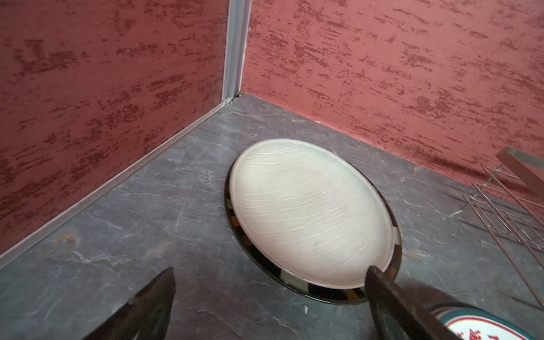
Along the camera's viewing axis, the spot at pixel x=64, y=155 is twenty-one centimetres out.
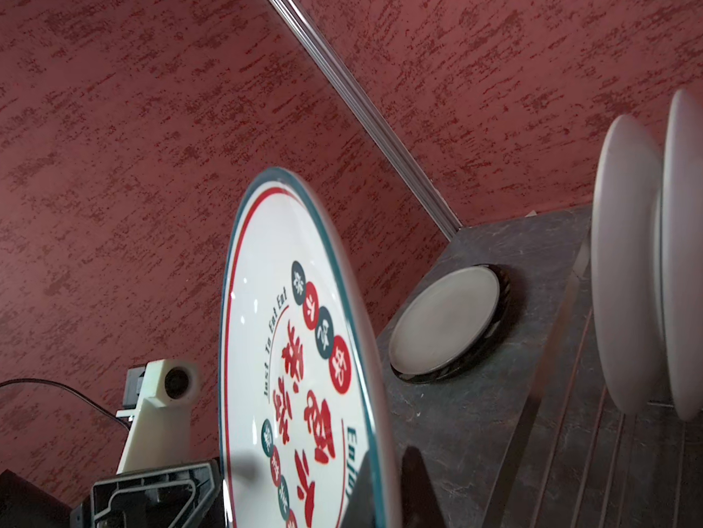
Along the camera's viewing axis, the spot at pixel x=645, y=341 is twenty centimetres out.
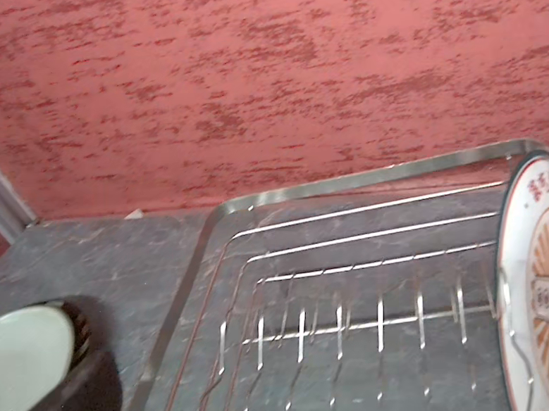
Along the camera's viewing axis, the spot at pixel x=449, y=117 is forty-eight centimetres out.
